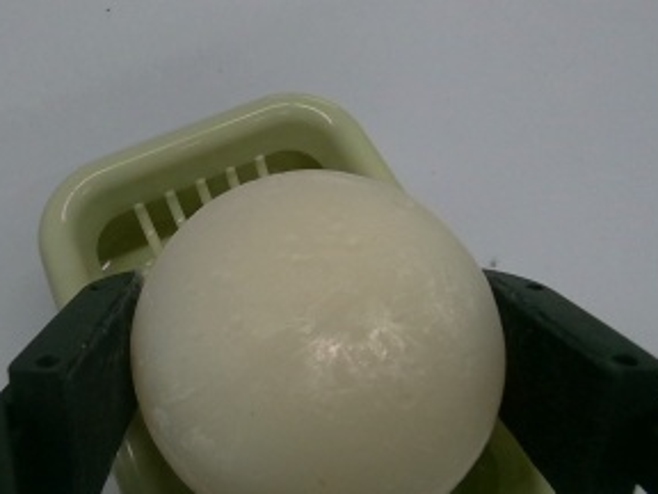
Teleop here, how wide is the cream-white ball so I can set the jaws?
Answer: 6 cm
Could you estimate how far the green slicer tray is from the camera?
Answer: 13 cm
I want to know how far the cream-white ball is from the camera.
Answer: 7 cm
